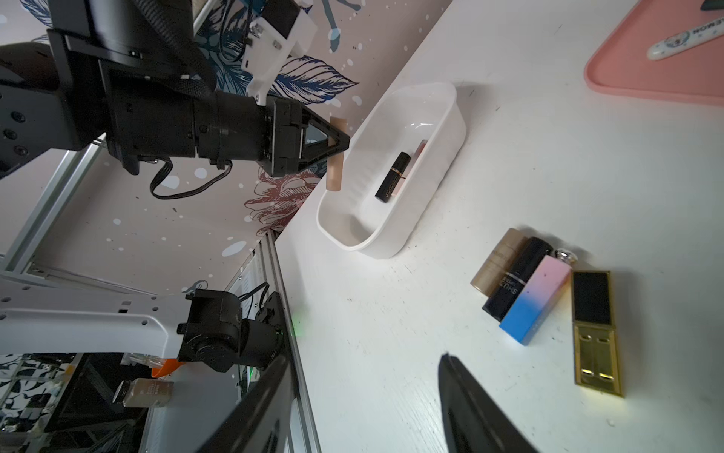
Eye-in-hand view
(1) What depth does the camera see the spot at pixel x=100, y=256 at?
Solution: 558mm
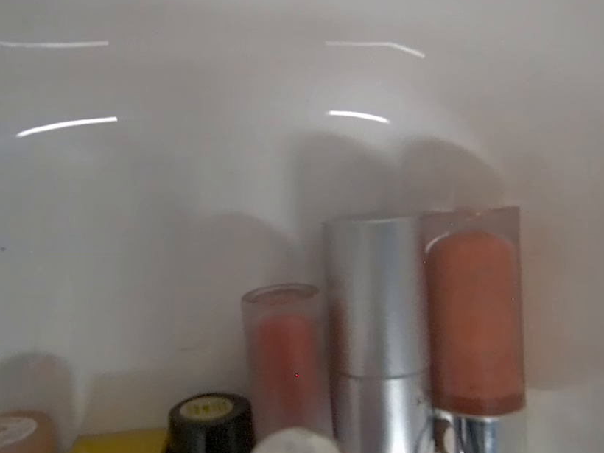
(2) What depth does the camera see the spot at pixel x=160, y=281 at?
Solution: 119mm
